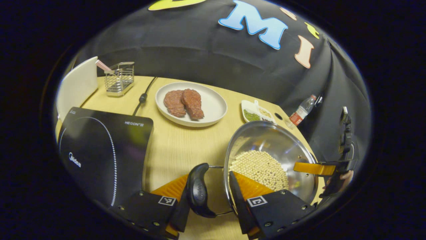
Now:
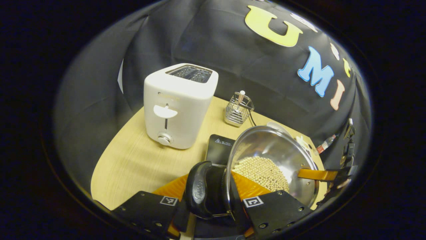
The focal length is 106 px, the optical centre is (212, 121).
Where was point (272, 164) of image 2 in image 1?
[269, 157]
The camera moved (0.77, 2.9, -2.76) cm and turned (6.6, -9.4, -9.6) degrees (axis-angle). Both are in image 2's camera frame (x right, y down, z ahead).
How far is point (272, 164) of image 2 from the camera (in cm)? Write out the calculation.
In image 1: (269, 157)
Lens distortion: too large to triangulate
Depth by eye: about 22.3 cm
